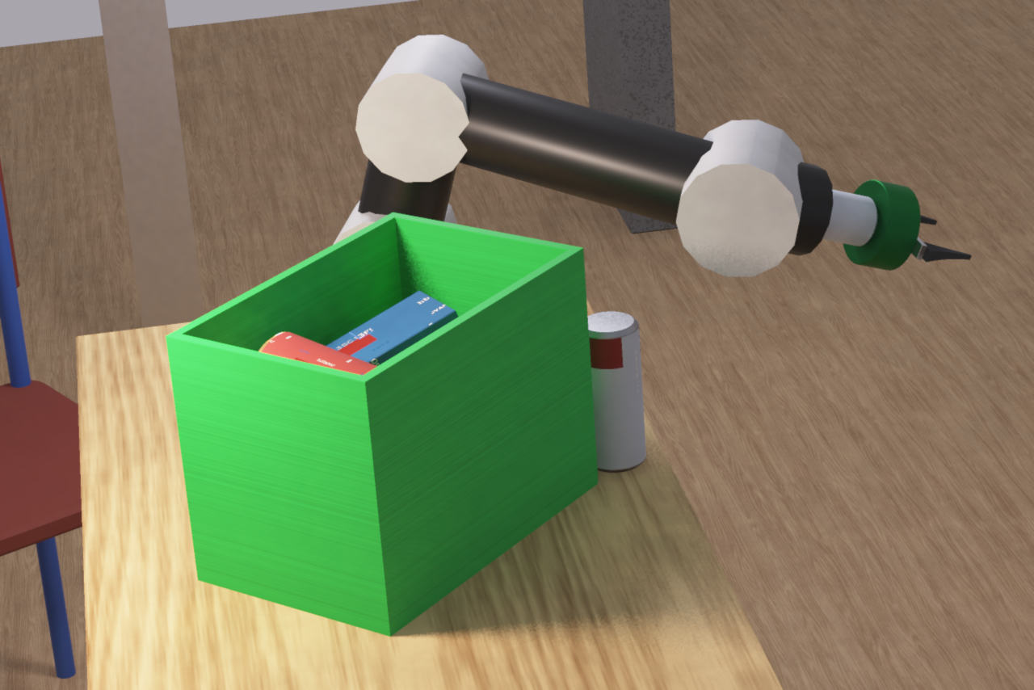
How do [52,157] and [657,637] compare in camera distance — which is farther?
[52,157]

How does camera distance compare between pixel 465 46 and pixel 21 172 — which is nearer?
pixel 465 46

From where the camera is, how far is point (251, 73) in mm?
6474

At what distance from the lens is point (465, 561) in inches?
86.10

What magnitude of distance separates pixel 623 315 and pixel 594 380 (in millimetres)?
63

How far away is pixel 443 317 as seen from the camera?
7.215ft

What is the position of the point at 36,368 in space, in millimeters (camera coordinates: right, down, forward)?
(-877, 42, 4919)

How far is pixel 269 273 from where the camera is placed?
17.290ft

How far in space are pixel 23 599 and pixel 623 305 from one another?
4.534 ft

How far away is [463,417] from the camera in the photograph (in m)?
2.147

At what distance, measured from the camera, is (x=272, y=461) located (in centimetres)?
212.0

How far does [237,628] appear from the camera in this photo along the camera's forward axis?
2145 mm

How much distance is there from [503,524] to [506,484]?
0.114 ft

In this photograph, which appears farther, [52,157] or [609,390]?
[52,157]

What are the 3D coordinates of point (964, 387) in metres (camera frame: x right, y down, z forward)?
(0.758, 0.072, 4.568)

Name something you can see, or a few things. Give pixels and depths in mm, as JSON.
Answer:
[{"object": "can", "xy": [617, 391], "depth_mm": 2320}]

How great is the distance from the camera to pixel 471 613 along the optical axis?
2142mm

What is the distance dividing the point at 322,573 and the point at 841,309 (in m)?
2.887
